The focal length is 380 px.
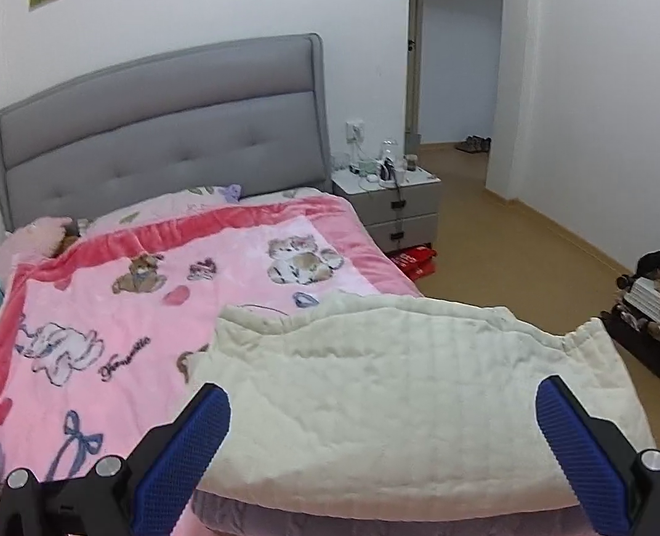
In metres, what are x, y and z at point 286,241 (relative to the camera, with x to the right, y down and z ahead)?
(-0.134, -0.081, 1.163)

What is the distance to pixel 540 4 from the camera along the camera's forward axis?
5.503 ft

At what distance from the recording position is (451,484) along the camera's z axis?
278 millimetres

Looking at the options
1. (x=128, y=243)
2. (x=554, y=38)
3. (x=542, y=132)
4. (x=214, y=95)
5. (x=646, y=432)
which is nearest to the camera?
(x=646, y=432)

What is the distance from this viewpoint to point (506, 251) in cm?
195.1

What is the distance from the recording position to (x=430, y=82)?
131.41 inches

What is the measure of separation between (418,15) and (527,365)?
3.644m

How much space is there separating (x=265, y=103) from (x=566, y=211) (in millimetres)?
1858

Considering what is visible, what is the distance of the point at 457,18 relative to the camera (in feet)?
9.979

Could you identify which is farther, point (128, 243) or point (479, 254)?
point (479, 254)

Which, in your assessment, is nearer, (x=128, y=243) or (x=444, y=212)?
(x=128, y=243)

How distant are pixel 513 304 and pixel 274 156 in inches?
48.82

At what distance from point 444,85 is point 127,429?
381.7 cm

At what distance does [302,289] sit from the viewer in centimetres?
93.4

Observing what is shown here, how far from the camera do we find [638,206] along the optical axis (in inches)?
58.92

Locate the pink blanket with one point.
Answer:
(101, 361)

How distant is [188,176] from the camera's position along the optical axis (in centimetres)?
145.0

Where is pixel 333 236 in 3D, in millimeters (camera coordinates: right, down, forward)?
(10, -100, 1189)
